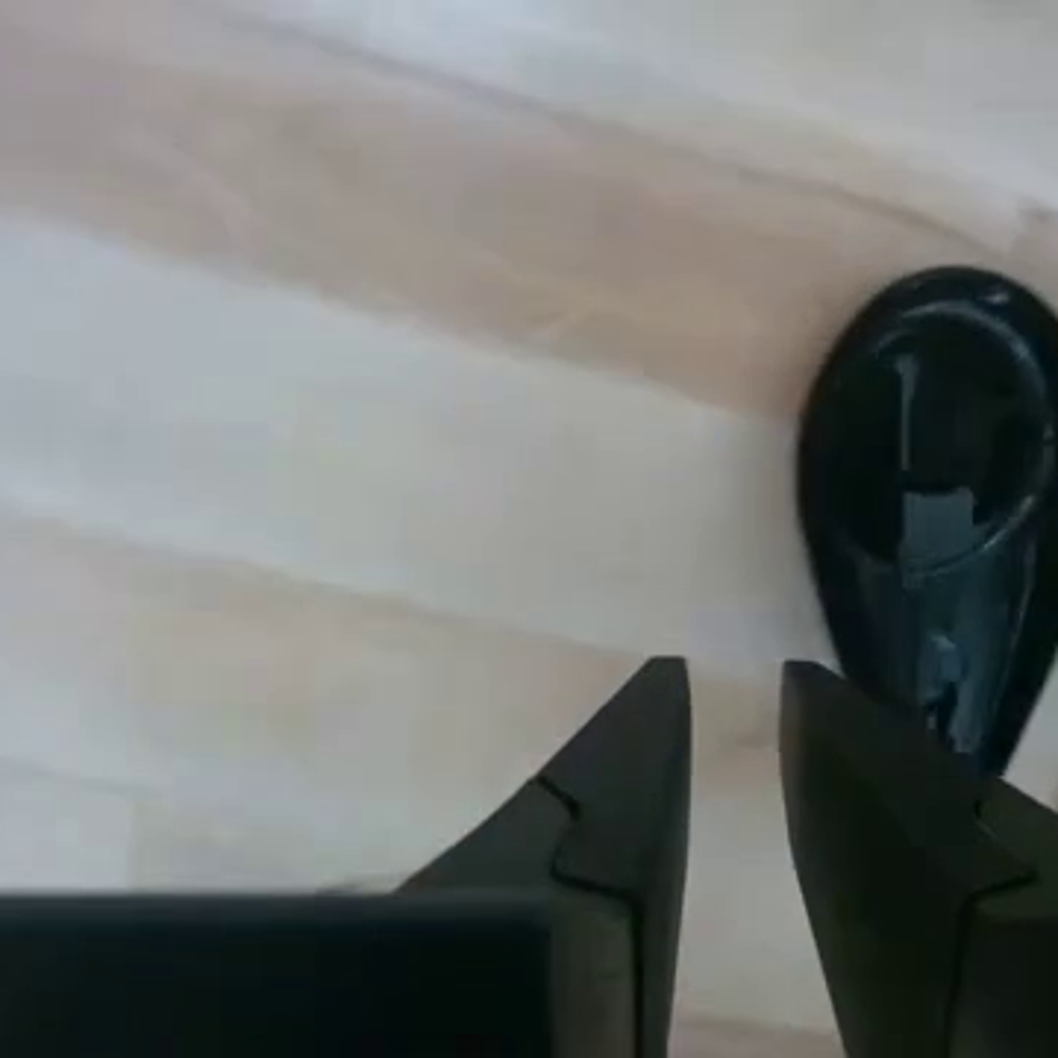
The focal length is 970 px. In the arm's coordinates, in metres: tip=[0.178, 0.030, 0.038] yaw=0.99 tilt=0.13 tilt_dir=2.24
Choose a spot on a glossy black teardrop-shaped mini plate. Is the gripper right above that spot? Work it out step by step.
Glossy black teardrop-shaped mini plate: at (941, 483)
Where the gripper would land: (701, 570)
Offset right in the image ≈ 0.035 m
Offset up in the image ≈ 0.017 m
Image right, in the arm's axes = (cos(yaw), sin(yaw)) = (cos(0.99), sin(0.99)) = (0.549, 0.836)
Image up, in the arm's axes = (-sin(yaw), cos(yaw)) = (-0.836, 0.549)
Move = offset right × image right + offset up × image up = 0.035 × (0.549, 0.836) + 0.017 × (-0.836, 0.549) = (0.005, 0.039) m
Goal = tip + move = (0.178, 0.030) + (0.005, 0.039) = (0.183, 0.069) m
Distance to move = √(0.005² + 0.039²) = 0.039 m
Lined up (within 0.02 m)? 0.039 ≥ 0.02, so no
